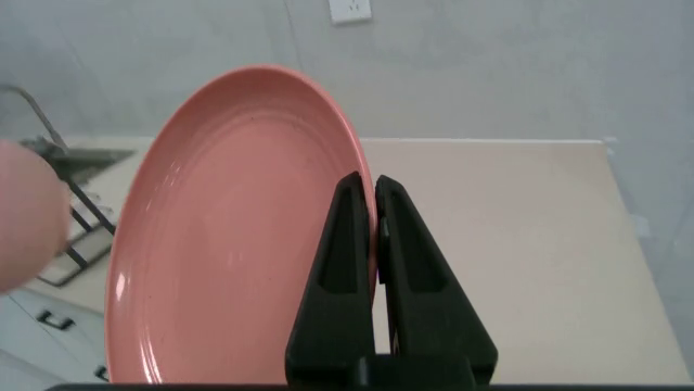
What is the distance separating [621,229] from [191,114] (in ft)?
1.84

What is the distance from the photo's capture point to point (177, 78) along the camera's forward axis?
99.0 centimetres

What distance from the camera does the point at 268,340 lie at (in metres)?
0.14

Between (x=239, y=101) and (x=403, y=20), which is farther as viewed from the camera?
(x=403, y=20)

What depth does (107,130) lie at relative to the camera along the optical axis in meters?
1.30

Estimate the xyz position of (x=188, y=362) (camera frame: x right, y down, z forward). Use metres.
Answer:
(-0.071, 0.075, 0.160)

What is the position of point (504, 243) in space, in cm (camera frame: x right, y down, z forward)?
(23.0, 6.7, 50.0)

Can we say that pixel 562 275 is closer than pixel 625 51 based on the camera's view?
Yes

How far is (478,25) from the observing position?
0.62 m

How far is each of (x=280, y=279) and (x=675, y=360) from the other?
0.41 metres

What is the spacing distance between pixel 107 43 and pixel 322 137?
1.15 metres

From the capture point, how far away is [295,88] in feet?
0.47

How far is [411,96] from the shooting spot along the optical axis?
758 millimetres

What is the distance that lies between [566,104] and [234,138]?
2.260 feet

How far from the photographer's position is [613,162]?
0.68m

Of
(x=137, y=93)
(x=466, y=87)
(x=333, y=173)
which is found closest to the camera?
(x=333, y=173)

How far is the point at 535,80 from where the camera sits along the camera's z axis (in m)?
0.65

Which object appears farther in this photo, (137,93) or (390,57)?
(137,93)

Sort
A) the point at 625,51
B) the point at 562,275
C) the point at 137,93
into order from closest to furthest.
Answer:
the point at 562,275
the point at 625,51
the point at 137,93

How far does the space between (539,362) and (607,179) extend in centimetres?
37.7

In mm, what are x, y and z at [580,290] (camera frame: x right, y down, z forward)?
(282, 111, 415)

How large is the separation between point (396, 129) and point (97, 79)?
3.216 feet

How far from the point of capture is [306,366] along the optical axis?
2.47 inches
